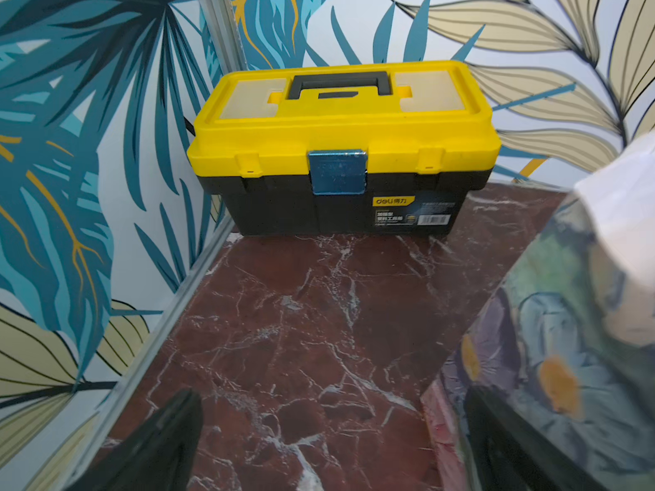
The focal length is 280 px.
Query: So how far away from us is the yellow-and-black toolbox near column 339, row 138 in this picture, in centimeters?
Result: It's about 30.8 centimeters away.
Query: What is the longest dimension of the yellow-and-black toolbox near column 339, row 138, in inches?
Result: 13.7 inches or so.
